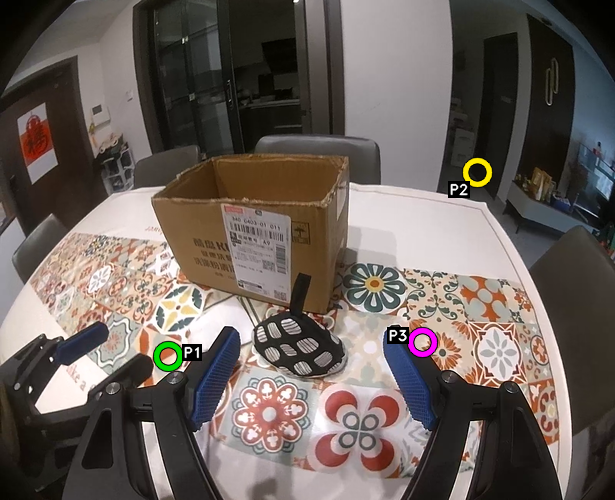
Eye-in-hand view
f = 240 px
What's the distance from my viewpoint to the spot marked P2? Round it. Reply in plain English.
The camera's distance to the spot marked P2 comes out to 245 cm.
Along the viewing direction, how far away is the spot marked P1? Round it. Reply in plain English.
The range from the camera to the spot marked P1 is 25 cm.
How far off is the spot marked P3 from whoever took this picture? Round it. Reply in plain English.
The distance from the camera to the spot marked P3 is 25 cm.
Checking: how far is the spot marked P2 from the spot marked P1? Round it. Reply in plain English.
A string stretched from the spot marked P2 to the spot marked P1 would measure 356 cm.
